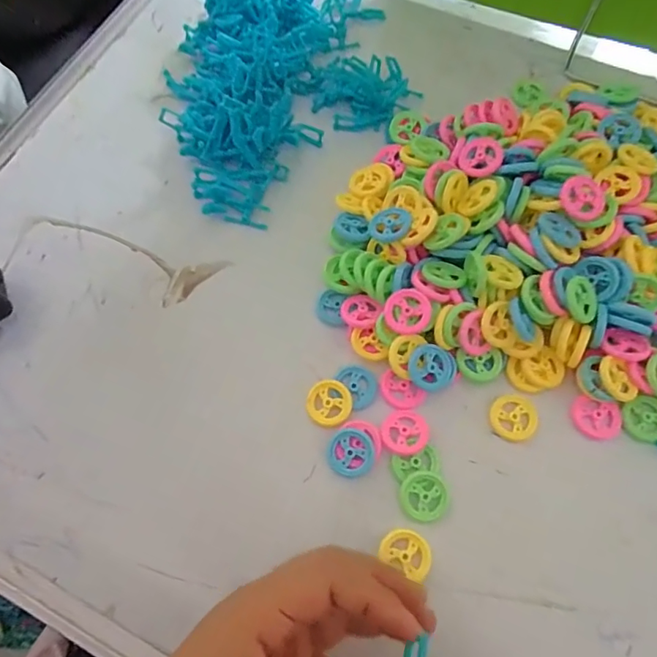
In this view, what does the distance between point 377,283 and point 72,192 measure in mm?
258

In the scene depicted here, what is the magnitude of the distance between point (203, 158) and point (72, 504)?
0.27 metres

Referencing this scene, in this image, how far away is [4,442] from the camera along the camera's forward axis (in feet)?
1.02

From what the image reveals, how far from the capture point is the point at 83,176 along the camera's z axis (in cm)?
38.8

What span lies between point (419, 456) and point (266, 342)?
160 millimetres

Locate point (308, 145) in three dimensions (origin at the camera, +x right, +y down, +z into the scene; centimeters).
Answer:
(-1.7, -15.3, 40.0)

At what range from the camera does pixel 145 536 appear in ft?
1.10

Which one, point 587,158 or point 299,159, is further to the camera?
point 299,159

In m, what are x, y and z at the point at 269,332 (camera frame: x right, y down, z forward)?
(-0.049, 0.003, 0.395)

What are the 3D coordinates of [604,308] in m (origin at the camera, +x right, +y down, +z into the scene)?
(0.176, -0.013, 0.304)

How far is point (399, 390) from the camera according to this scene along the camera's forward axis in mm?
318

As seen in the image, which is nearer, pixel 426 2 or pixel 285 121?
pixel 285 121

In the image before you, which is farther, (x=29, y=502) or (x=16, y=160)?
(x=16, y=160)

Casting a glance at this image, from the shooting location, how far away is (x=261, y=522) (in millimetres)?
382

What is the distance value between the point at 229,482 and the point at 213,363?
0.10 meters

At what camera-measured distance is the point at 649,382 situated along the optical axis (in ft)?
0.97

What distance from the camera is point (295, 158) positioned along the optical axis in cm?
39.6

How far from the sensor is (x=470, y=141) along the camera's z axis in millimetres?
346

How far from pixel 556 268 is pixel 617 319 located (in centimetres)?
5.3

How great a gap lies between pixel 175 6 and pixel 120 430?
1.337 feet

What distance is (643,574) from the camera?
28.0cm

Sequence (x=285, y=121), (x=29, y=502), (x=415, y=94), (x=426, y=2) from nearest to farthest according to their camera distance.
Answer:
(x=29, y=502)
(x=285, y=121)
(x=415, y=94)
(x=426, y=2)

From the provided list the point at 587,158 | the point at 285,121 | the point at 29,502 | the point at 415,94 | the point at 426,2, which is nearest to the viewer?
the point at 29,502
